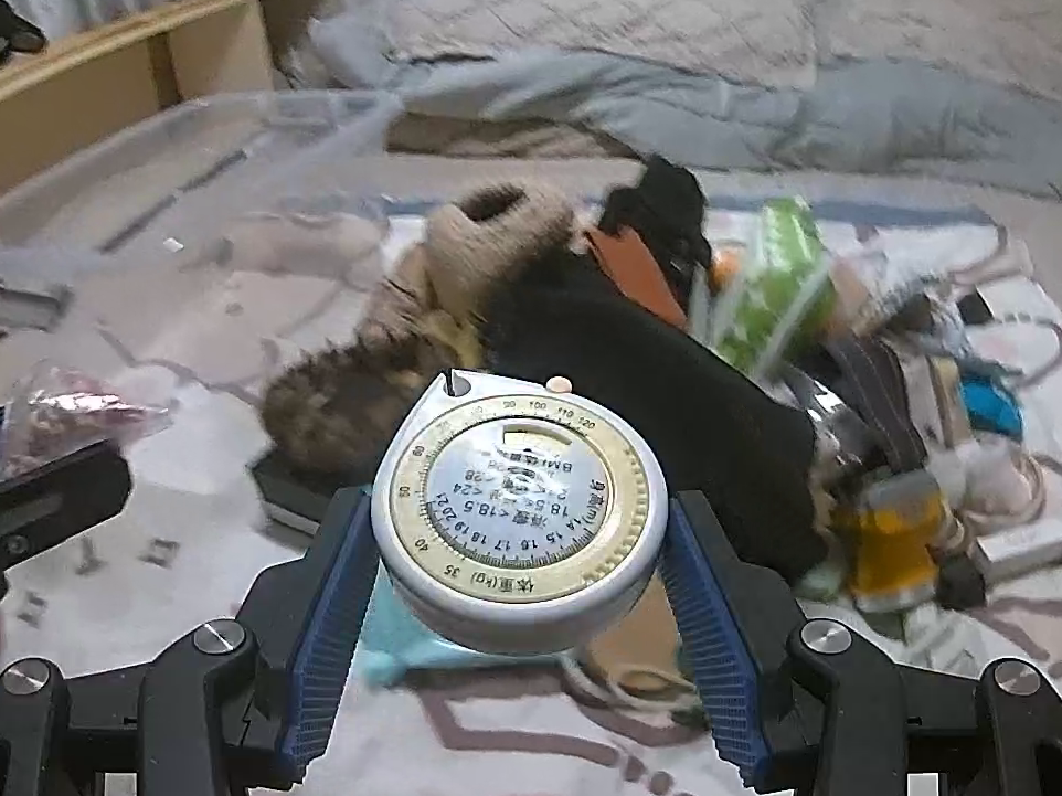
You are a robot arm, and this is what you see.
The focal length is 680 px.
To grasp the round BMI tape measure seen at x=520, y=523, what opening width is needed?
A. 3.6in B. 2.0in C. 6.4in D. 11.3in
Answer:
B.
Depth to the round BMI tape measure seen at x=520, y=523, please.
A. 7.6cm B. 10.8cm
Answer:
B.
